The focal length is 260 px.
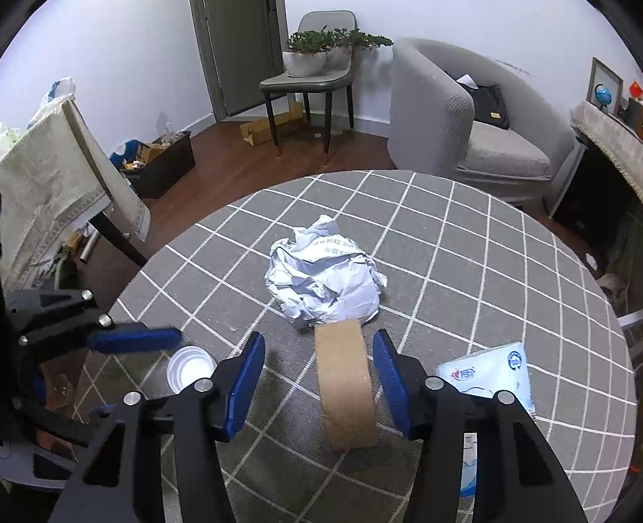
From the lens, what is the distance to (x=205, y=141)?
64.92 inches

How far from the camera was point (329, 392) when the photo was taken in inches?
3.53

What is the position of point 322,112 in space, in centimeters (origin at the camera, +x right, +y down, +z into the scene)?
(0.7, -97.9, 146.9)

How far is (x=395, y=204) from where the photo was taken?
20.6 cm

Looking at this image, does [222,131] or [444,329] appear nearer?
[444,329]

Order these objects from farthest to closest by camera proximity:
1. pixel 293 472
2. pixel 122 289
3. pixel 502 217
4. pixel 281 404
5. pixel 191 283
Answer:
pixel 122 289 → pixel 502 217 → pixel 191 283 → pixel 281 404 → pixel 293 472

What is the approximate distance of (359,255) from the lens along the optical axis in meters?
0.13

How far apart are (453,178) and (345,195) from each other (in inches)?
25.37

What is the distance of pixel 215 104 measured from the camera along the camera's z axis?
181.5cm

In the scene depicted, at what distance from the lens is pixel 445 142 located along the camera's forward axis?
0.60m

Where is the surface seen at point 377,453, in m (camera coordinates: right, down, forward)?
(0.028, 0.094, 0.097)

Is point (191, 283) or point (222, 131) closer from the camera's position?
point (191, 283)

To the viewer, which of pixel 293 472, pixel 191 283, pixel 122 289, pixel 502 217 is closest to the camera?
pixel 293 472

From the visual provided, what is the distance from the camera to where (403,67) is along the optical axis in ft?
2.15

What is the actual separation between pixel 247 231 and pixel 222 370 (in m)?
0.13

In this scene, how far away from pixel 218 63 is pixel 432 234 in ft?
7.83

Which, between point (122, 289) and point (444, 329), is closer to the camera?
point (444, 329)

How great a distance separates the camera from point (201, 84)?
1601mm

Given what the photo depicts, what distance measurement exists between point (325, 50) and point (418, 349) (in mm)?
1323

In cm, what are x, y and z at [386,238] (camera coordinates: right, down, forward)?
(4.8, -1.7, 18.3)

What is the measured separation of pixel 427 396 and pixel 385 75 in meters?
1.56

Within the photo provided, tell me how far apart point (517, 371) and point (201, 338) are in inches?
7.18

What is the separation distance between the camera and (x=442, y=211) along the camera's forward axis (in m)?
0.20
